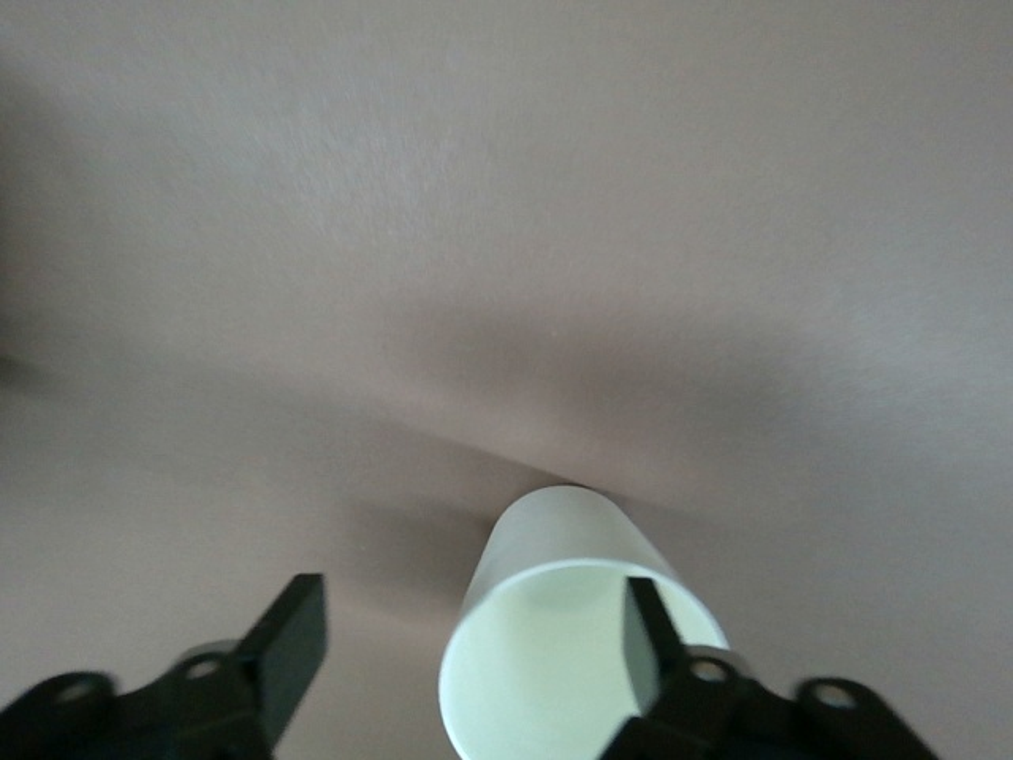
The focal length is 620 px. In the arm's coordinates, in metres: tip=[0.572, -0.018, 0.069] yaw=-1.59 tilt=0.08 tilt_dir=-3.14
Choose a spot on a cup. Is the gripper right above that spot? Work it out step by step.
Cup: at (535, 687)
Going straight down, the gripper lands at: (473, 618)
Gap right in the image ≈ 0.017 m
Gap up in the image ≈ -0.040 m
Image right, in the arm's axes = (cos(yaw), sin(yaw)) = (cos(-1.59), sin(-1.59)) = (-0.019, -1.000)
Image up, in the arm's axes = (-sin(yaw), cos(yaw)) = (1.000, -0.019)
Move = gap right × image right + gap up × image up = 0.017 × (-0.019, -1.000) + (-0.040) × (1.000, -0.019) = (-0.040, -0.016) m
Goal = tip + move = (0.572, -0.018) + (-0.040, -0.016) = (0.532, -0.034) m
Distance to move = √((-0.040)² + (-0.016)²) = 0.043 m
Lined up (within 0.02 m)? 0.043 ≥ 0.02, so no
